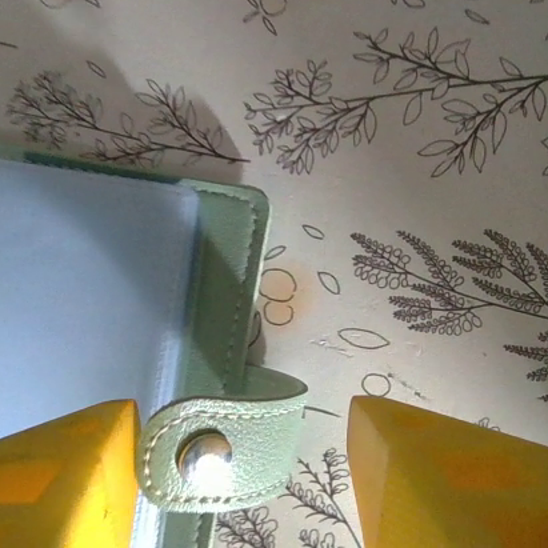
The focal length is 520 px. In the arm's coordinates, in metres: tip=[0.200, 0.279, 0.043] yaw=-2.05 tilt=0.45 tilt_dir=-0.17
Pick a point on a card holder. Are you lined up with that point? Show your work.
Card holder: pixel (55, 287)
Where the gripper would land: (245, 425)
Offset right in the image ≈ -0.044 m
Offset up in the image ≈ 0.023 m
Image right, in the arm's axes = (cos(yaw), sin(yaw)) = (cos(-2.05), sin(-2.05)) = (-0.461, -0.887)
Image up, in the arm's axes = (-sin(yaw), cos(yaw)) = (0.887, -0.461)
Move = offset right × image right + offset up × image up = -0.044 × (-0.461, -0.887) + 0.023 × (0.887, -0.461) = (0.041, 0.028) m
Target = tip + move = (0.200, 0.279) + (0.041, 0.028) = (0.241, 0.307) m
Distance to move = √(0.041² + 0.028²) = 0.050 m
Lined up (within 0.02 m)? 0.050 ≥ 0.02, so no
